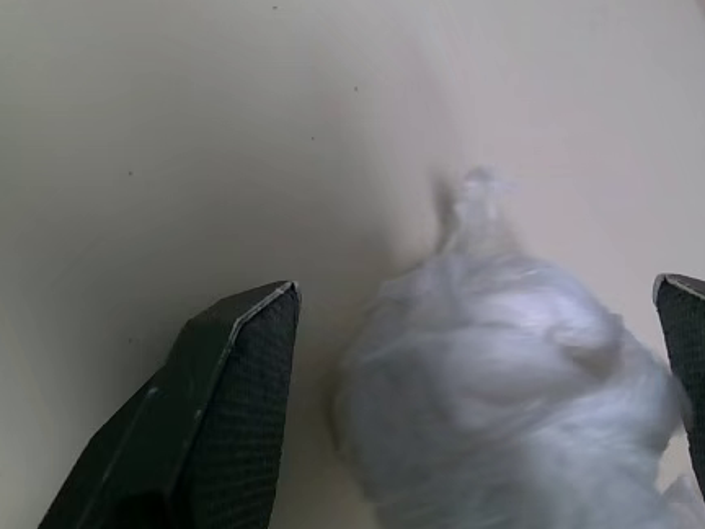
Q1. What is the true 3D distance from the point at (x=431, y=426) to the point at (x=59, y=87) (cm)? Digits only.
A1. 7

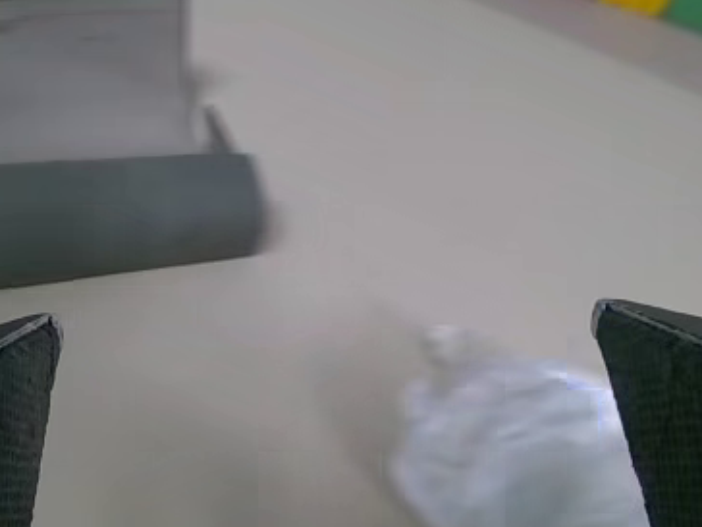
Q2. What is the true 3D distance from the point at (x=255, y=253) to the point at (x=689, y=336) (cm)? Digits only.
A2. 18

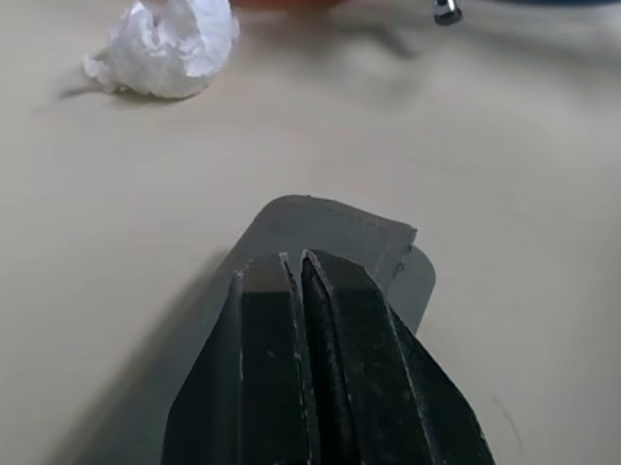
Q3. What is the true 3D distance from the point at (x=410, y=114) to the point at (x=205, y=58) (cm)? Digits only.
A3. 10

